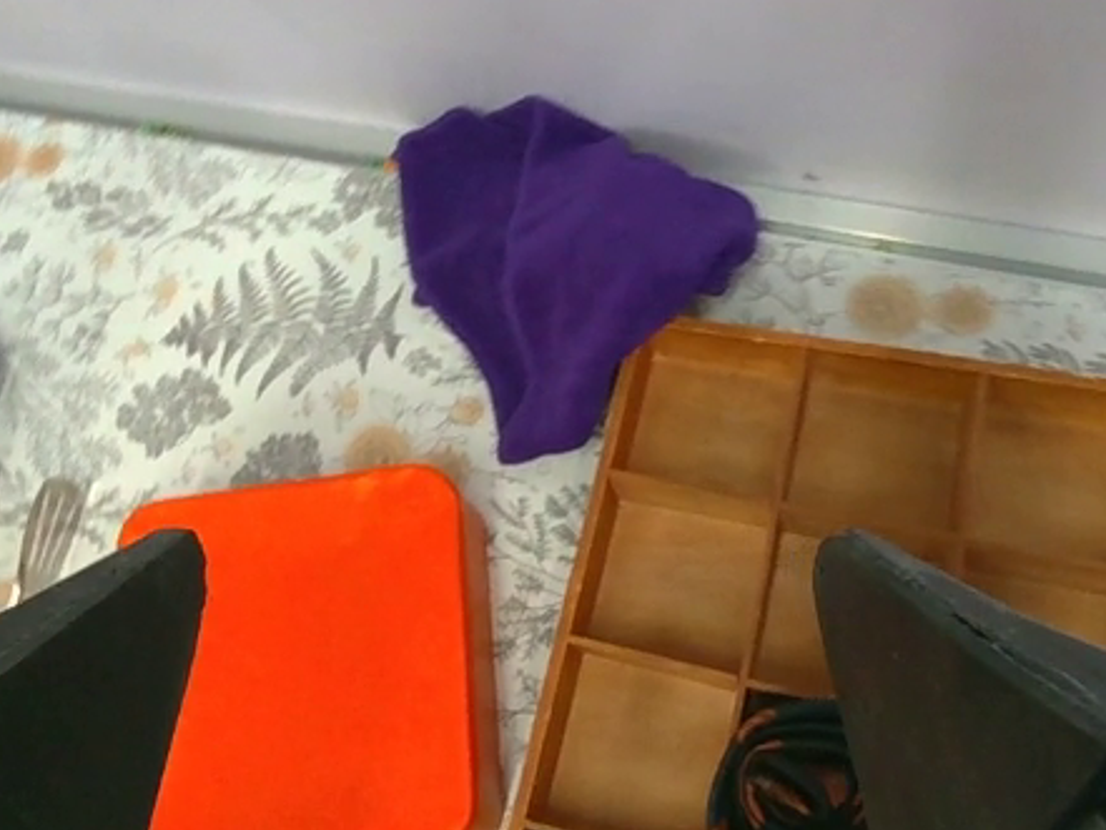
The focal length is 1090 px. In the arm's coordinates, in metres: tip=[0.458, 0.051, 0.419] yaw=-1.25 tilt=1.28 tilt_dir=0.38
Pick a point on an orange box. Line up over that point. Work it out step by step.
Orange box: pixel (329, 773)
Spot straight below the gripper: (694, 779)
Gap right in the image ≈ -0.161 m
Gap up in the image ≈ 0.001 m
Image right, in the arm's axes = (cos(yaw), sin(yaw)) = (cos(-1.25), sin(-1.25)) = (0.315, -0.949)
Image up, in the arm's axes = (-sin(yaw), cos(yaw)) = (0.949, 0.315)
Move = gap right · image right + gap up · image up = -0.161 · (0.315, -0.949) + 0.001 · (0.949, 0.315) = (-0.050, 0.153) m
Goal = tip + move = (0.458, 0.051) + (-0.050, 0.153) = (0.408, 0.204) m
Length of the move = √((-0.050)² + 0.153²) = 0.161 m
Already lined up (within 0.02 m)? 0.161 ≥ 0.02, so no
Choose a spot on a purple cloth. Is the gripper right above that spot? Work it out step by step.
Purple cloth: pixel (573, 239)
Spot straight below the gripper: (694, 779)
Gap right in the image ≈ -0.041 m
Gap up in the image ≈ 0.266 m
Image right, in the arm's axes = (cos(yaw), sin(yaw)) = (cos(-1.25), sin(-1.25)) = (0.315, -0.949)
Image up, in the arm's axes = (-sin(yaw), cos(yaw)) = (0.949, 0.315)
Move = gap right · image right + gap up · image up = -0.041 · (0.315, -0.949) + 0.266 · (0.949, 0.315) = (0.240, 0.123) m
Goal = tip + move = (0.458, 0.051) + (0.240, 0.123) = (0.698, 0.174) m
Length of the move = √(0.240² + 0.123²) = 0.270 m
Lined up (within 0.02 m)? 0.270 ≥ 0.02, so no
